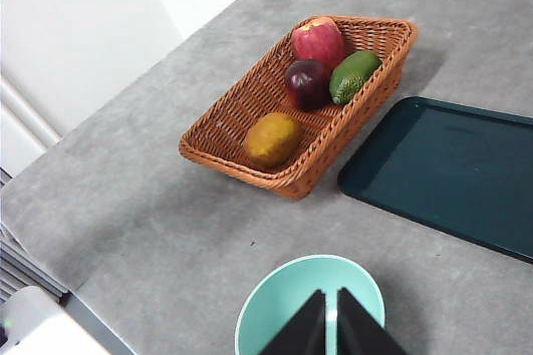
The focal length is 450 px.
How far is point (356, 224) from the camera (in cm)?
46.2
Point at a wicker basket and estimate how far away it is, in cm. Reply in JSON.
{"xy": [213, 140], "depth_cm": 56.6}
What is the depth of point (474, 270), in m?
0.39
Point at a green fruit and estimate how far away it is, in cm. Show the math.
Position in the image: (353, 71)
Opposite edges: (332, 97), (370, 51)
Size in the image = √((370 − 332)² + (97 − 51)²) = 60 px
Physical size ≈ 7.2 cm
Depth = focal length × physical size ÷ size in the image = 450 × 7.2 ÷ 60 = 54.0 cm
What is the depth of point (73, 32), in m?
1.27
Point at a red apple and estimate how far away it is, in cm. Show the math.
Position in the image: (317, 40)
Opposite edges: (297, 58), (340, 34)
Size in the image = √((340 − 297)² + (58 − 34)²) = 49 px
Physical size ≈ 6.5 cm
Depth = focal length × physical size ÷ size in the image = 450 × 6.5 ÷ 49 = 59.7 cm
